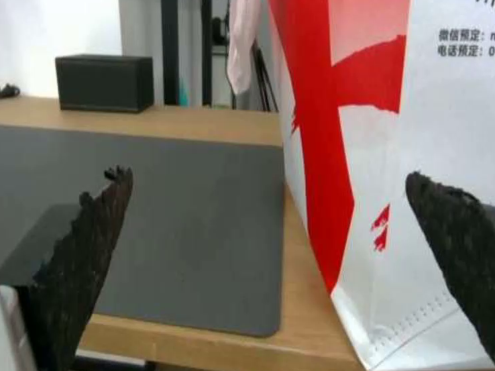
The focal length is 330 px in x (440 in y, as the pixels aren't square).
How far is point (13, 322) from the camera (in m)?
0.070
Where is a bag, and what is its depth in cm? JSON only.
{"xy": [418, 60], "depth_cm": 18.8}
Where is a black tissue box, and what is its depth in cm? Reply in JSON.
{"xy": [93, 83], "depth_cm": 79.3}
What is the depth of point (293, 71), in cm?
23.6
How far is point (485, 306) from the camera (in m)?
0.092
